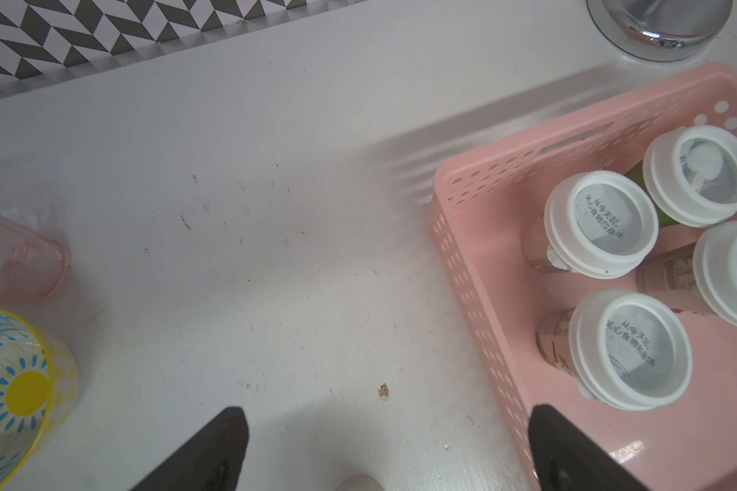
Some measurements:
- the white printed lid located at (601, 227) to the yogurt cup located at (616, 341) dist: 73 millimeters.
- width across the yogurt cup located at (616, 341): 76 millimeters.
